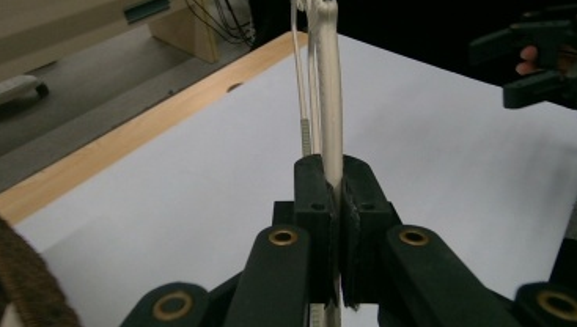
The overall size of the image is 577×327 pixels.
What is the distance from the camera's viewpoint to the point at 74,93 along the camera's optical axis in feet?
5.51

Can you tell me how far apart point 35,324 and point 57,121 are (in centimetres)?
161.2

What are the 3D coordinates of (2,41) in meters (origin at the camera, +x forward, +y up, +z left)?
(1.152, 0.408, 0.957)

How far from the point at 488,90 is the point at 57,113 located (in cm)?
171.9

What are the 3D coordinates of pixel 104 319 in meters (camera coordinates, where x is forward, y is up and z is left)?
(0.325, -0.149, 0.175)

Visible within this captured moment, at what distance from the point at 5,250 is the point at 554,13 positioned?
0.54 meters

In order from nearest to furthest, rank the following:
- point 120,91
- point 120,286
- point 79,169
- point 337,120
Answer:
point 337,120 → point 120,286 → point 79,169 → point 120,91

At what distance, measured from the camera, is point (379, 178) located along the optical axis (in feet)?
1.42

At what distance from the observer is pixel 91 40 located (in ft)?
4.44

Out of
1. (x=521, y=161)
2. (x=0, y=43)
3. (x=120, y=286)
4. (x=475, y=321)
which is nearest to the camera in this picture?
(x=475, y=321)

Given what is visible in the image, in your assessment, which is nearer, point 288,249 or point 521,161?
point 288,249

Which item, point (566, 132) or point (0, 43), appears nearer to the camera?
point (566, 132)

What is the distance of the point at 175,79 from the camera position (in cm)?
172.9

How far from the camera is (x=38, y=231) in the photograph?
39.9 cm

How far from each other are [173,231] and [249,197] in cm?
9.5

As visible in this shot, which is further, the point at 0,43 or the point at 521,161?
the point at 0,43

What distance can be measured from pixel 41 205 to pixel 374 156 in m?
0.44

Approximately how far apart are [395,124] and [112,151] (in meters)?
0.42

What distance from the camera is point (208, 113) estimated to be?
540mm

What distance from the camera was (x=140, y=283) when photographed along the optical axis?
0.35 m

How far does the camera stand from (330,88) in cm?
8.8

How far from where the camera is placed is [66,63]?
1886mm

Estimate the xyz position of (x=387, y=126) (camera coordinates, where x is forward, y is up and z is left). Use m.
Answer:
(0.501, 0.055, -0.146)
